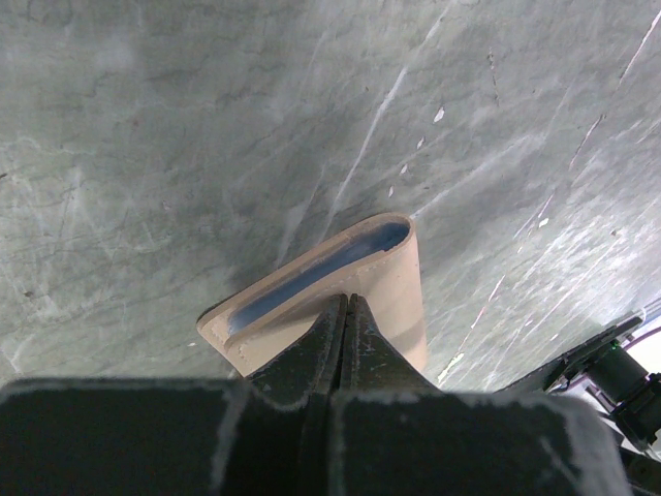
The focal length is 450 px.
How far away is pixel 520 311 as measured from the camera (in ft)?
1.041

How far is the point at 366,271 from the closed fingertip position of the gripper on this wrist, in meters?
0.014

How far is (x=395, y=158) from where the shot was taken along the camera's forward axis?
0.144 metres

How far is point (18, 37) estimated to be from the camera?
0.260ft

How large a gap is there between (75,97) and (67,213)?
2.8 centimetres

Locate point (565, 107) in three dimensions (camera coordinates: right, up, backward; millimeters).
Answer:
(95, 57, -173)

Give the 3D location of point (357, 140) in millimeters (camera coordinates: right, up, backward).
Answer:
(8, 32, -131)

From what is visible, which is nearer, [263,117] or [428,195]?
[263,117]

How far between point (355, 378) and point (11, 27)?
8.3 centimetres

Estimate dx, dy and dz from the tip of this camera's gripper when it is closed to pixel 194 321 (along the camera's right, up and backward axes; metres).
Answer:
(-0.050, -0.006, 0.000)

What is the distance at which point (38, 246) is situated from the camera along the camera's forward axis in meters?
0.106

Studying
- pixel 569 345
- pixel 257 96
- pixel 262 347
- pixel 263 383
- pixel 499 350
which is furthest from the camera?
pixel 569 345

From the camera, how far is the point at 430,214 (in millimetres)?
175

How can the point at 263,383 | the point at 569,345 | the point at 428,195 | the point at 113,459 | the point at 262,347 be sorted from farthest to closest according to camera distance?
the point at 569,345, the point at 428,195, the point at 262,347, the point at 263,383, the point at 113,459

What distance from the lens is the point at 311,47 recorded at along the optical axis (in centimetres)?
10.5

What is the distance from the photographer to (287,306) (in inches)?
5.51

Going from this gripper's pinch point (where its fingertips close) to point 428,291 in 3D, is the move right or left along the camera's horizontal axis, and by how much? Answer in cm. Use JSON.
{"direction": "right", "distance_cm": 4.2}

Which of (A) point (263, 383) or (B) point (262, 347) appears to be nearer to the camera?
(A) point (263, 383)

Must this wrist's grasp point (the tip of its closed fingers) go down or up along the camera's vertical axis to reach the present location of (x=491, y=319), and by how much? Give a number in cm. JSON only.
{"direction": "down", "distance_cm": 3.1}

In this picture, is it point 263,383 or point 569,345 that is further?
point 569,345

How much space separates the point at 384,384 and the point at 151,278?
80 mm

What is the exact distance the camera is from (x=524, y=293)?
297 mm

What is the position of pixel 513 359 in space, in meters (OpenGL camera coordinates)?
(0.171, -0.104, -0.402)

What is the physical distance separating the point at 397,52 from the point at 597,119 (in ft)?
0.417

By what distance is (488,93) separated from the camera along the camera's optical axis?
14.5cm

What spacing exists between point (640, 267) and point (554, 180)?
0.303 metres

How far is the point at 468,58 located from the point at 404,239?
0.194ft
